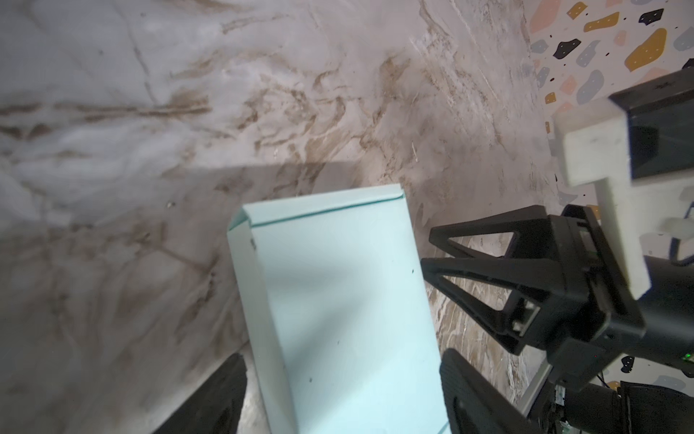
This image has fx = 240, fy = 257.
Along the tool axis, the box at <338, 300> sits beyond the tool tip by 0.030 metres.
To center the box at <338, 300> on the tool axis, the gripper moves 0.001 metres left and 0.005 metres up.
